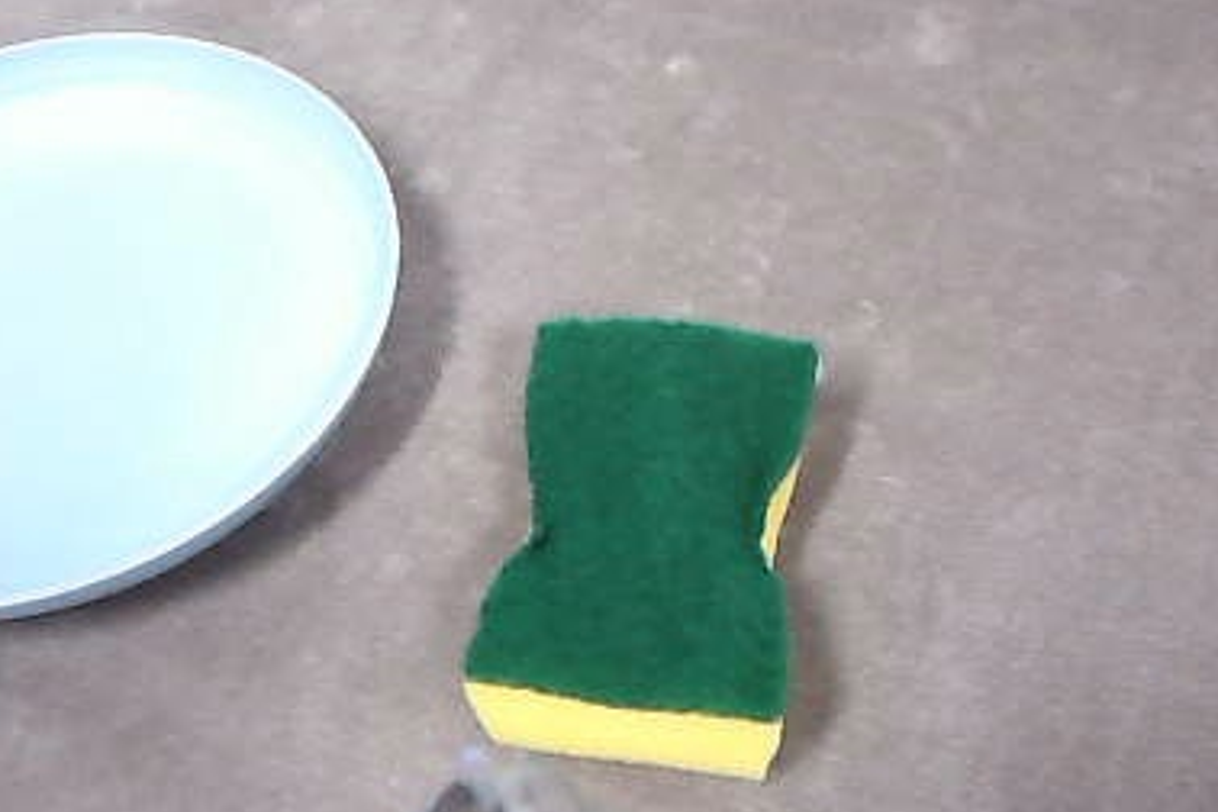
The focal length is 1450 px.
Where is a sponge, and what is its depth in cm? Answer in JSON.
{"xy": [629, 642], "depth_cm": 29.9}
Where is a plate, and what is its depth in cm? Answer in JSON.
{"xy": [30, 327], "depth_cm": 40.0}
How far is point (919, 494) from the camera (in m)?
0.349
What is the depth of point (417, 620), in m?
0.346
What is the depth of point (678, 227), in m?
0.405
